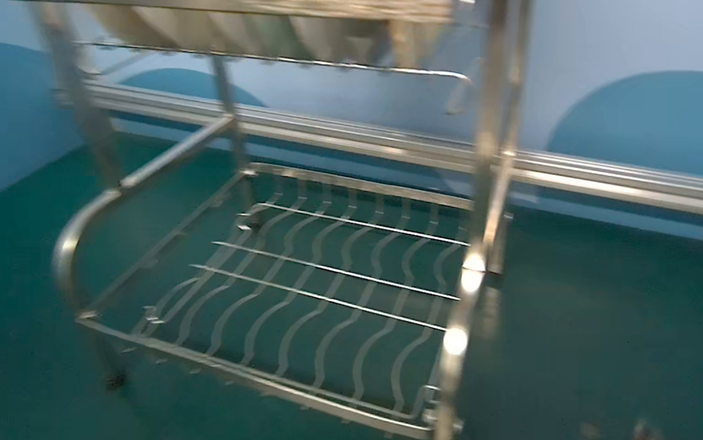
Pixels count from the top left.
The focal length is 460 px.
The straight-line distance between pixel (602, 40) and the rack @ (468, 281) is 341 mm.
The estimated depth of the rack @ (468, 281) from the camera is 295 mm.
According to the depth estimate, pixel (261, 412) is 422 mm from the camera.
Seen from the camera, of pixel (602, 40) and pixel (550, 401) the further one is pixel (602, 40).
